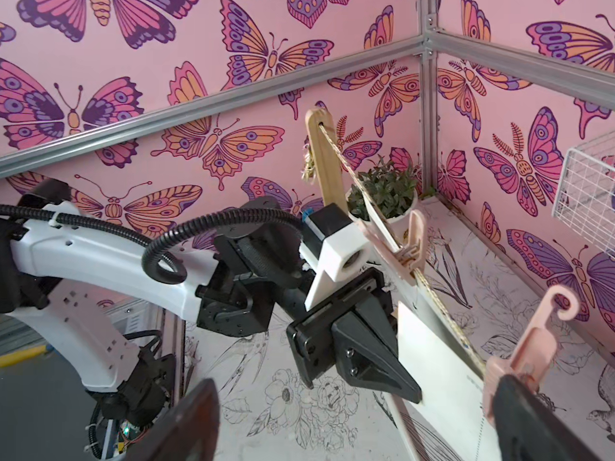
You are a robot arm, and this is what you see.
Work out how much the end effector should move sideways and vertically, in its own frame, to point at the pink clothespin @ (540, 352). Aligning the claw with the pink clothespin @ (540, 352) in the gripper's frame takes 8.3 cm to the right and 3.3 cm down.
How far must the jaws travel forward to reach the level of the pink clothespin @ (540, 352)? I'd say 4.4 cm.
